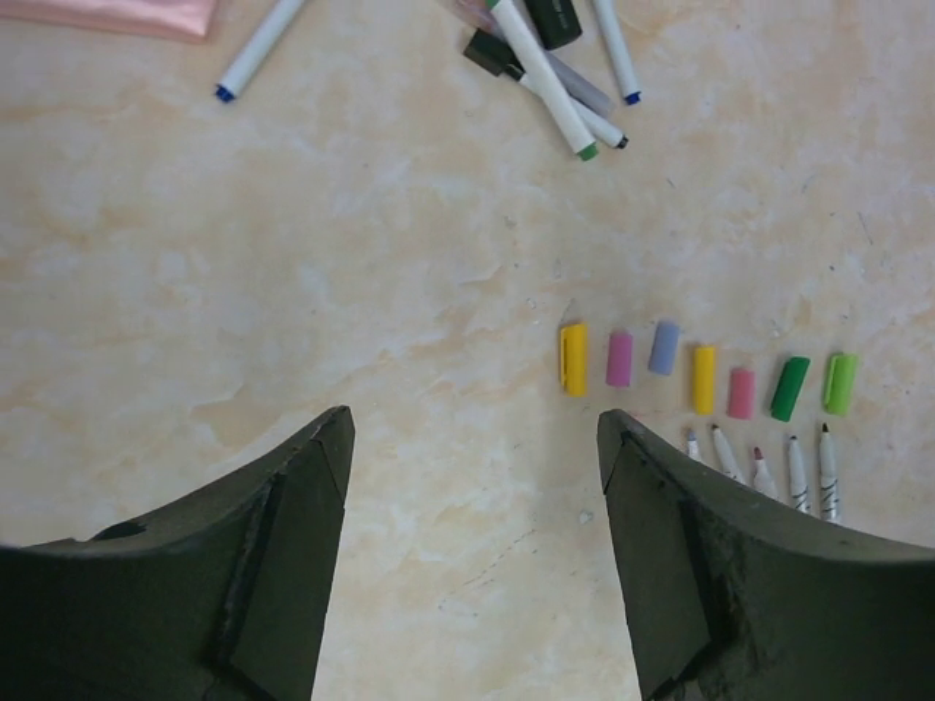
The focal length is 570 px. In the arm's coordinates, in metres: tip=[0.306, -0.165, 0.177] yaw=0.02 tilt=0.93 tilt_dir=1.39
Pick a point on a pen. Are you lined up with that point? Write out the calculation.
Pen: at (826, 449)
Where the gripper would land if it went straight down: (408, 397)
Gap right in the picture ~ 0.274 m
Gap up in the picture ~ -0.039 m
Picture right, in the arm's axes = (cos(yaw), sin(yaw)) = (cos(0.02), sin(0.02)) = (1.000, 0.020)
Picture up, in the arm's axes = (-sin(yaw), cos(yaw)) = (-0.020, 1.000)
Move = gap right * picture right + gap up * picture up = 0.274 * (1.000, 0.020) + (-0.039) * (-0.020, 1.000) = (0.275, -0.034) m
Target = tip + move = (0.306, -0.165) + (0.275, -0.034) = (0.581, -0.199) m
Distance to move = sqrt(0.275**2 + (-0.034)**2) = 0.277 m
Lined up (within 0.02 m)? 0.277 >= 0.02, so no
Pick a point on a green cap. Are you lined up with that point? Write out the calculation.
Green cap: at (796, 365)
Where the gripper would land if it went straight down: (408, 397)
Gap right in the picture ~ 0.244 m
Gap up in the picture ~ 0.015 m
Picture right, in the arm's axes = (cos(yaw), sin(yaw)) = (cos(0.02), sin(0.02)) = (1.000, 0.020)
Picture up, in the arm's axes = (-sin(yaw), cos(yaw)) = (-0.020, 1.000)
Move = gap right * picture right + gap up * picture up = 0.244 * (1.000, 0.020) + 0.015 * (-0.020, 1.000) = (0.244, 0.020) m
Target = tip + move = (0.306, -0.165) + (0.244, 0.020) = (0.550, -0.145) m
Distance to move = sqrt(0.244**2 + 0.020**2) = 0.245 m
Lined up (within 0.02 m)? 0.245 >= 0.02, so no
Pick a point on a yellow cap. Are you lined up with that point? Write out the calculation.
Yellow cap: at (573, 357)
Where the gripper would land if it went straight down: (408, 397)
Gap right in the picture ~ 0.091 m
Gap up in the picture ~ 0.021 m
Picture right, in the arm's axes = (cos(yaw), sin(yaw)) = (cos(0.02), sin(0.02)) = (1.000, 0.020)
Picture up, in the arm's axes = (-sin(yaw), cos(yaw)) = (-0.020, 1.000)
Move = gap right * picture right + gap up * picture up = 0.091 * (1.000, 0.020) + 0.021 * (-0.020, 1.000) = (0.091, 0.023) m
Target = tip + move = (0.306, -0.165) + (0.091, 0.023) = (0.397, -0.142) m
Distance to move = sqrt(0.091**2 + 0.023**2) = 0.094 m
Lined up (within 0.02 m)? 0.094 >= 0.02, so no
